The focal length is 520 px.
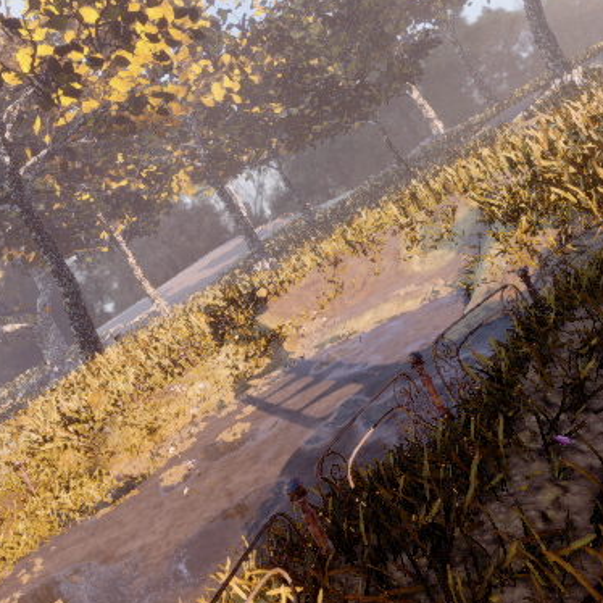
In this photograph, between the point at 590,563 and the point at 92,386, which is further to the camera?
the point at 92,386

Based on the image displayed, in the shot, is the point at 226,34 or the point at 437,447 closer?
the point at 437,447

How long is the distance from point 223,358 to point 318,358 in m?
3.43

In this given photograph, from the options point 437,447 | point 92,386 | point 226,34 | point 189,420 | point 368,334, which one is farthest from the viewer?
point 226,34

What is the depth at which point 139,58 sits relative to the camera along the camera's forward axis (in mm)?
25090

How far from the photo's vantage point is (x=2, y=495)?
13975mm

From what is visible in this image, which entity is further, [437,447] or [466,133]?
[466,133]

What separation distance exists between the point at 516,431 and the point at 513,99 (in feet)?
171

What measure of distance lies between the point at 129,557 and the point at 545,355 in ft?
22.5

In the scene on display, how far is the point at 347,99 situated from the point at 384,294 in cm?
3064

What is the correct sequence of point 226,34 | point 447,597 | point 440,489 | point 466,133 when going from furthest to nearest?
point 466,133 → point 226,34 → point 440,489 → point 447,597

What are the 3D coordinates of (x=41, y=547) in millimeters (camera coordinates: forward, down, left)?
(10986, 4894, 5263)

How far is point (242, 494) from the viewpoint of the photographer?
8.22 metres

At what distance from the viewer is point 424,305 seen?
13400 millimetres

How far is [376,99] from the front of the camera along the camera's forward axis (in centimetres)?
3844

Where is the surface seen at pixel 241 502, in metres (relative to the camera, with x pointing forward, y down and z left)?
(7.98, 2.92, 0.90)

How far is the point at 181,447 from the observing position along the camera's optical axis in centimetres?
1258

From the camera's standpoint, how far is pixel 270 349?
639 inches

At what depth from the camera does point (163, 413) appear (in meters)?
15.1

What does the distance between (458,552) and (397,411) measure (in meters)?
4.77

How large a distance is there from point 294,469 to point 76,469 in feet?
28.1

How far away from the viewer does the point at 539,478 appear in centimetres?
364

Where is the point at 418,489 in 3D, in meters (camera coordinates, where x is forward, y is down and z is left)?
(4.00, 1.37, -0.87)
